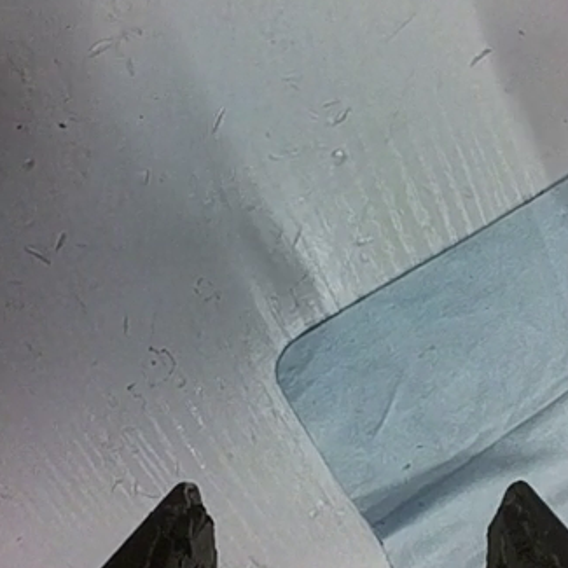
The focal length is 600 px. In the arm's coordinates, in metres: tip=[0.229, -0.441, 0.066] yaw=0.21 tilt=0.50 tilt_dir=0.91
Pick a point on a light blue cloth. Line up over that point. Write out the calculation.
Light blue cloth: pixel (526, 357)
Spot straight below the gripper: (267, 387)
Error right in the image ≈ 0.078 m
Error up in the image ≈ -0.002 m
Image right, in the arm's axes = (cos(yaw), sin(yaw)) = (cos(0.21), sin(0.21)) = (0.978, 0.208)
Image up, in the arm's axes = (-sin(yaw), cos(yaw)) = (-0.208, 0.978)
Move = error right × image right + error up × image up = 0.078 × (0.978, 0.208) + (-0.002) × (-0.208, 0.978) = (0.077, 0.014) m
Target = tip + move = (0.229, -0.441) + (0.077, 0.014) = (0.306, -0.427) m
Distance to move = √(0.077² + 0.014²) = 0.078 m
Lined up already (within 0.02 m)? 0.078 ≥ 0.02, so no
